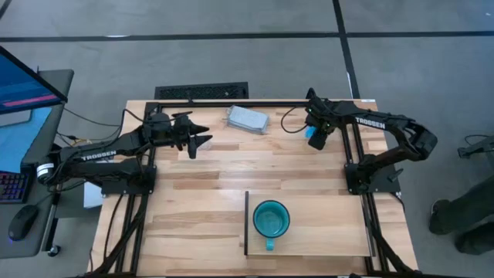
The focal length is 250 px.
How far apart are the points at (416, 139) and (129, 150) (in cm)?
83.8
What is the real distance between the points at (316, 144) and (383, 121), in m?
0.297
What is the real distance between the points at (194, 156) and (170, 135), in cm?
10.4
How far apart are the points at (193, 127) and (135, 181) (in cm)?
31.3
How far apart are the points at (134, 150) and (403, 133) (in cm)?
78.9
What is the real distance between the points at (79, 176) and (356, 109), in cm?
91.1
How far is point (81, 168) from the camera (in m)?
0.778
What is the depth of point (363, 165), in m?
0.899
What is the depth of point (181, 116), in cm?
80.6
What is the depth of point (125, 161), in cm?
90.4
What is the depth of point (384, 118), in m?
0.712
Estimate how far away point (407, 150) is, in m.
0.684
